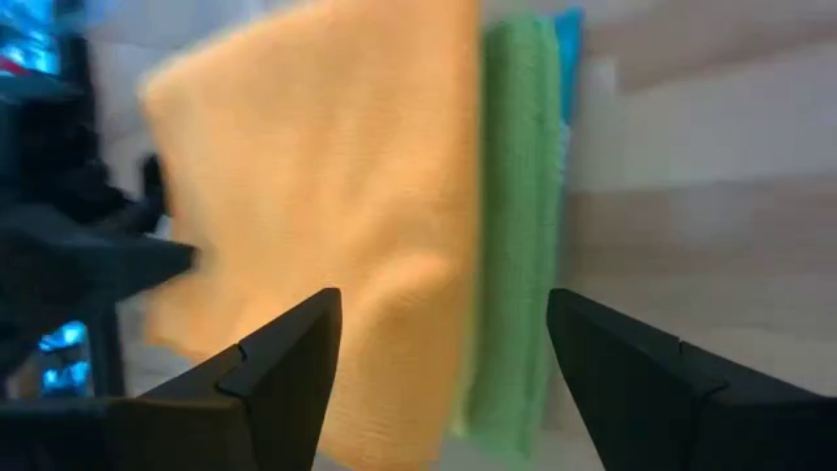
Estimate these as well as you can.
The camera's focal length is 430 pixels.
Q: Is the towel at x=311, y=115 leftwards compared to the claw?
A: yes
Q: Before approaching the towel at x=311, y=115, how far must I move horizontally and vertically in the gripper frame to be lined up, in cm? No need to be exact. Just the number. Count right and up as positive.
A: [-5, 4]
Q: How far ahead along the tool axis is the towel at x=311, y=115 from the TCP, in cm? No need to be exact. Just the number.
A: 9
